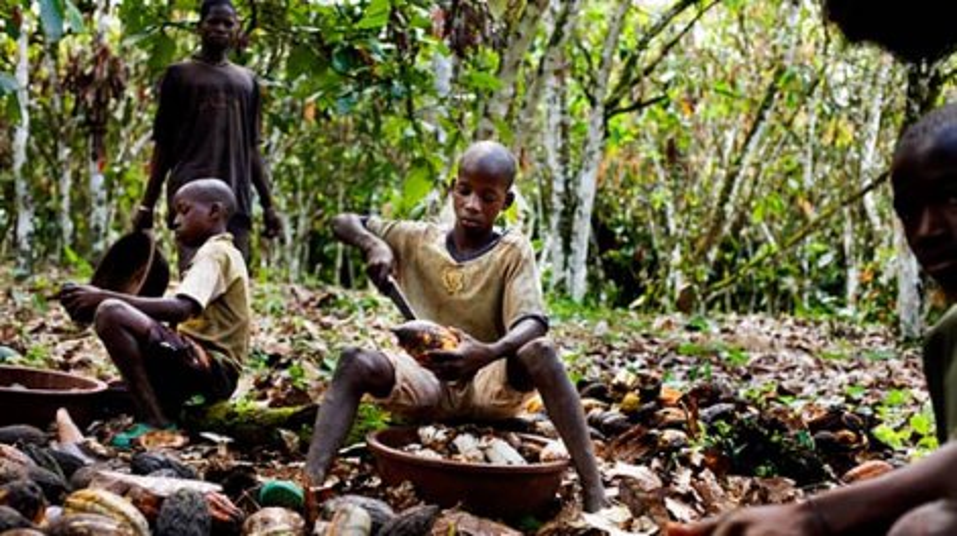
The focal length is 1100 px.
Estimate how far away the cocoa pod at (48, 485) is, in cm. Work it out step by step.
Edges: (31, 467), (61, 503)
True span ≈ 10.2 cm
Apparent span = √((61 − 31)² + (503 − 467)²) = 47 px
Depth = focal length × true span ÷ apparent span = 1100 × 10.2 ÷ 47 = 238.7 cm
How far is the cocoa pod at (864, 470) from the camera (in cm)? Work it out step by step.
Edges: (841, 479), (892, 465)
True span ≈ 10.7 cm
Apparent span = √((892 − 841)² + (479 − 465)²) = 53 px
Depth = focal length × true span ÷ apparent span = 1100 × 10.7 ÷ 53 = 222.1 cm
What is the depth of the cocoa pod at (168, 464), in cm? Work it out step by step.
Edges: (130, 466), (196, 472)
True span ≈ 16.0 cm
Apparent span = √((196 − 130)² + (472 − 466)²) = 66 px
Depth = focal length × true span ÷ apparent span = 1100 × 16.0 ÷ 66 = 266.7 cm
